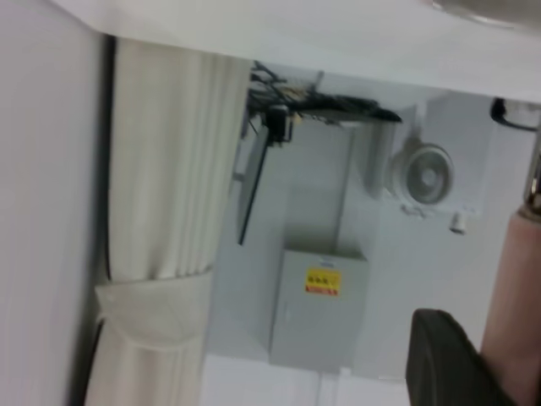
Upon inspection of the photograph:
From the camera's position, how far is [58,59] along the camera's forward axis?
56.5 cm

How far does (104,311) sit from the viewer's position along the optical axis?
0.76m

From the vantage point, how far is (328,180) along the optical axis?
9.431 ft

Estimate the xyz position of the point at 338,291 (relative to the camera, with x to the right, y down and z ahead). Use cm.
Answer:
(41.5, 47.9, 294.5)

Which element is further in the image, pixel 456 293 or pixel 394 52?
pixel 456 293

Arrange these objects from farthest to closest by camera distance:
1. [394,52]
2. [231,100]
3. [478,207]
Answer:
[478,207] > [231,100] > [394,52]

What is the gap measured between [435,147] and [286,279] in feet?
3.76

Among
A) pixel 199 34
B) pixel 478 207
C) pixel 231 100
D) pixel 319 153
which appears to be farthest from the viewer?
pixel 319 153

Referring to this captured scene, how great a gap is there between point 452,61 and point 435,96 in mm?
734

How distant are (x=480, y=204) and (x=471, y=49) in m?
2.23

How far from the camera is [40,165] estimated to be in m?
0.56

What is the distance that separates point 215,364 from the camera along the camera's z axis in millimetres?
3078

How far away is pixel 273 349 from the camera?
3035 mm

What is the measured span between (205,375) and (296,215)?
3.657 feet

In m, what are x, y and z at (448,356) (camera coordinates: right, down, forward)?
(0.035, 0.029, 0.101)

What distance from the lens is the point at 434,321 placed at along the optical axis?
0.382 ft

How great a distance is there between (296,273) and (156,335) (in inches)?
87.49

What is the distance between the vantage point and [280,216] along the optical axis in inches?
115.43

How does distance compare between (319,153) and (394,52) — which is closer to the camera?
(394,52)

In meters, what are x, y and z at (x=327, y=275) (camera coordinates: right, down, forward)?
(0.351, 0.386, 2.935)

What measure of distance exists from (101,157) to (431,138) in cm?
199.2

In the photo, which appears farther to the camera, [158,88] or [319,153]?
[319,153]

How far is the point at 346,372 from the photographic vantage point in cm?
303.0
